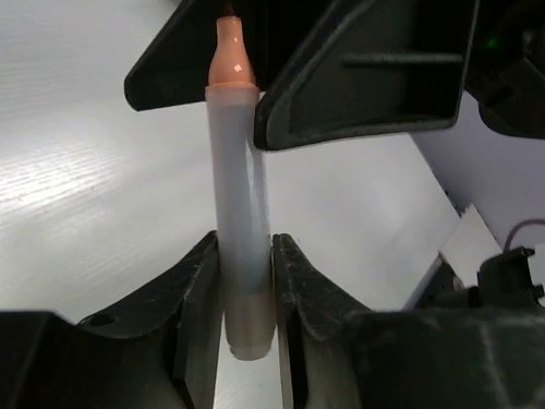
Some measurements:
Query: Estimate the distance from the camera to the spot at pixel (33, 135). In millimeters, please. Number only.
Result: 301
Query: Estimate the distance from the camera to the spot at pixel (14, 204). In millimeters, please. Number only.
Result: 276
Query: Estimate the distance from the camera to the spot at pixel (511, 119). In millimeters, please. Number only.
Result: 238
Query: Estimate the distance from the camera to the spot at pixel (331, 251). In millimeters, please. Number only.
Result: 468
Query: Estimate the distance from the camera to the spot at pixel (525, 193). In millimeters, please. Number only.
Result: 706
